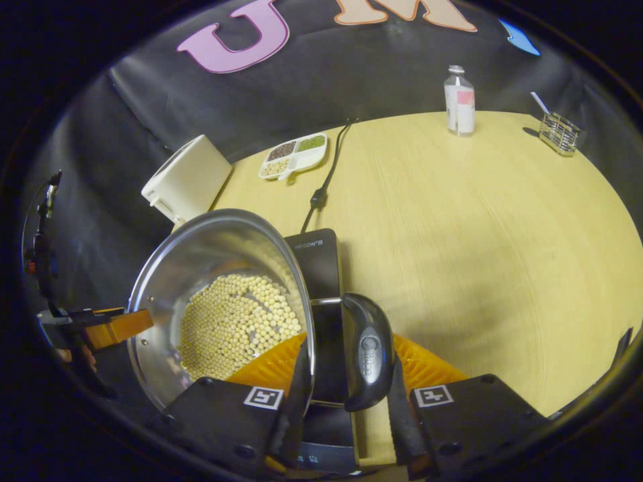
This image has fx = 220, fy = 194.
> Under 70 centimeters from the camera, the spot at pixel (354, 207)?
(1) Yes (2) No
1
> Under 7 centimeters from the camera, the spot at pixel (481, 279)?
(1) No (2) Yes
1
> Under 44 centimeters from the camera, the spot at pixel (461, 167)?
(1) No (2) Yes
2
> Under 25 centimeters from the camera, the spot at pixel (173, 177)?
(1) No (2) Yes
1
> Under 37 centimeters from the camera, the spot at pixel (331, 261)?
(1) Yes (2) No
1
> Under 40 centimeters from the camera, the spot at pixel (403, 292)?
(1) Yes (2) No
1
